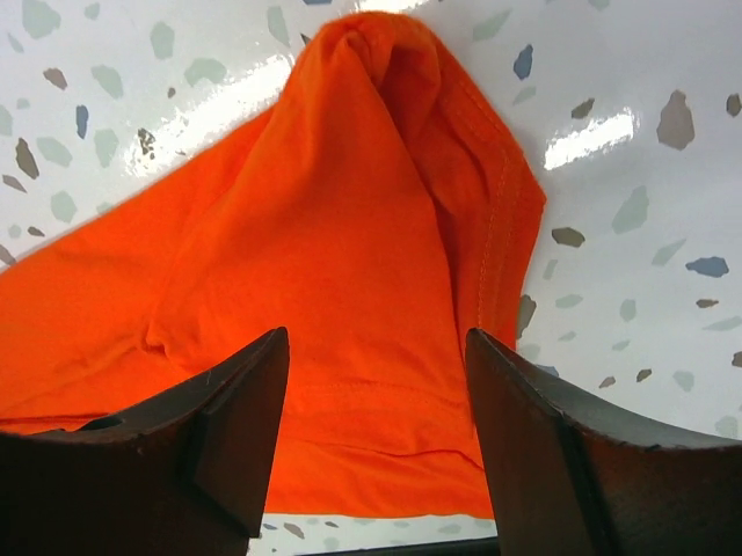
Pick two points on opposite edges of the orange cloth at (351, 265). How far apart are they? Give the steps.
True size ≈ 22.0 cm
Endpoints: (92, 222), (519, 294)
Apparent size = sqrt((519 - 92)^2 + (294 - 222)^2) = 433 px
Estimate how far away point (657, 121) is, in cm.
16.4
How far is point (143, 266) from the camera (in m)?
0.244
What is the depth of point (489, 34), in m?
0.162
